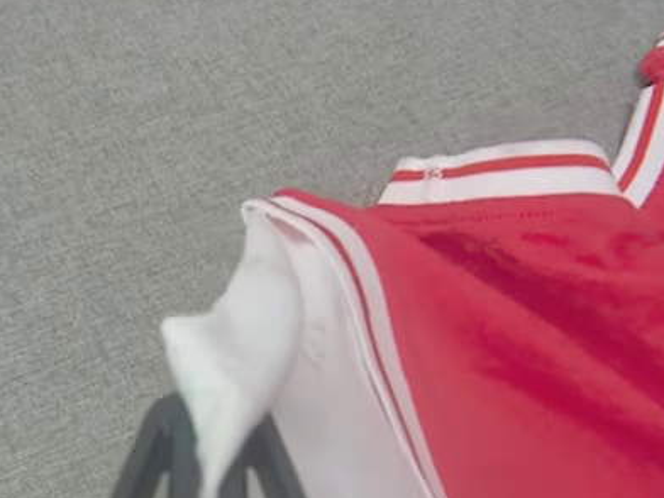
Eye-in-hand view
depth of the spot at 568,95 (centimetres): 30
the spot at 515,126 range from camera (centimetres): 29
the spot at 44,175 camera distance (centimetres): 26
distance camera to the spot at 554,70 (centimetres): 31
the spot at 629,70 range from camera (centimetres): 31
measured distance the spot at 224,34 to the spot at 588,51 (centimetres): 13
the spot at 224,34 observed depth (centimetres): 30
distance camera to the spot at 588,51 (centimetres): 32
